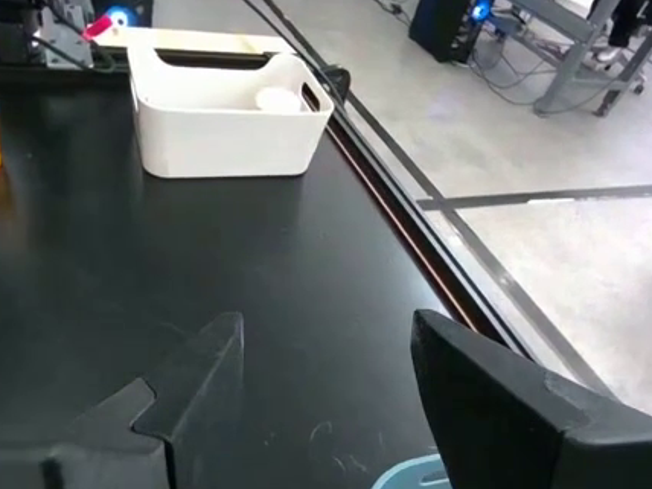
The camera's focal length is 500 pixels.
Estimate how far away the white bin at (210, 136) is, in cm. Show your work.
Real size ≈ 19.9 cm
Opposite edges: (134, 104), (332, 104)
Size in the image = 332 - 134 = 198 px
Depth = focal length * real size / size in the image = 500 * 19.9 / 198 = 50.3 cm
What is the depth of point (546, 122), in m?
3.02
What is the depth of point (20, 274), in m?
0.37
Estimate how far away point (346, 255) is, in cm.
46.8
